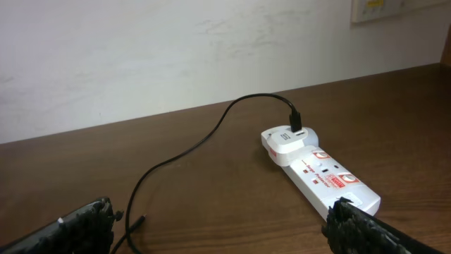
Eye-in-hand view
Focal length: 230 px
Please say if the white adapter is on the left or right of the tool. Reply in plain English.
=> Right.
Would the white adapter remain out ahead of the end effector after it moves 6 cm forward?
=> yes
